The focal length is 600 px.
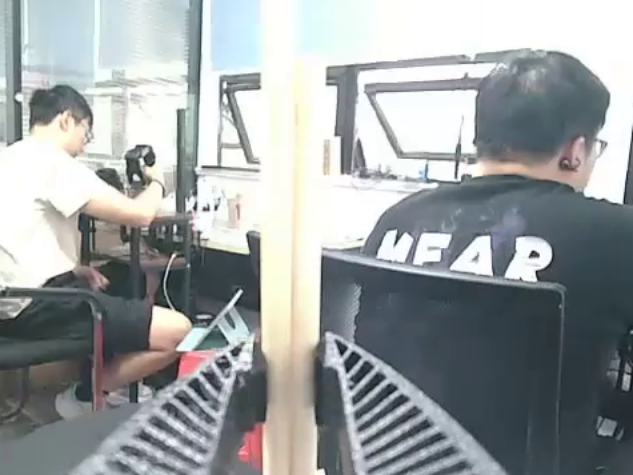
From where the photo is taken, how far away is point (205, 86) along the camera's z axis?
271.3 centimetres

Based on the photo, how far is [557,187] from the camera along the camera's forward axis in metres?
0.82

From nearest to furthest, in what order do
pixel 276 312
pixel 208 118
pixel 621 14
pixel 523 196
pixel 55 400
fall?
pixel 276 312 < pixel 523 196 < pixel 621 14 < pixel 55 400 < pixel 208 118

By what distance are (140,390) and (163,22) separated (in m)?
1.65

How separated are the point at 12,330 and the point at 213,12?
1606 millimetres

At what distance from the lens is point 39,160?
1809mm

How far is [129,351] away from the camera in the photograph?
6.034 feet

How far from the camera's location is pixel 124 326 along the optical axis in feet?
5.94

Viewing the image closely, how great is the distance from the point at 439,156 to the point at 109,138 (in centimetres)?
150.4

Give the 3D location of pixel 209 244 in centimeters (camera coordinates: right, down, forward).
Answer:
(-37.4, 2.6, 212.5)

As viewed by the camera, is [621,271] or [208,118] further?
[208,118]

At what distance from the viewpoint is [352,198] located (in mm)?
2238

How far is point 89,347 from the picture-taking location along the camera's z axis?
180.3 cm

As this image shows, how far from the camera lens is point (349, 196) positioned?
2245 mm

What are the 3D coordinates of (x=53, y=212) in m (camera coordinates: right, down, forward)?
(-0.794, -0.074, 1.849)

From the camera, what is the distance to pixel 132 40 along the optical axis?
2.71 meters

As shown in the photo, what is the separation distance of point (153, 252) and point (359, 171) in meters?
0.79

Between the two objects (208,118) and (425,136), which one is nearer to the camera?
(425,136)

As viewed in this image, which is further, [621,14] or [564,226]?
[621,14]

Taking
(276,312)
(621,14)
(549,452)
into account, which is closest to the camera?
(276,312)

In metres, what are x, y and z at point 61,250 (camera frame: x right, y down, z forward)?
(-0.779, 0.039, 1.870)

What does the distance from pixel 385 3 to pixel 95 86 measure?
132.3 cm

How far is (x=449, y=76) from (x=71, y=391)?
5.340 ft
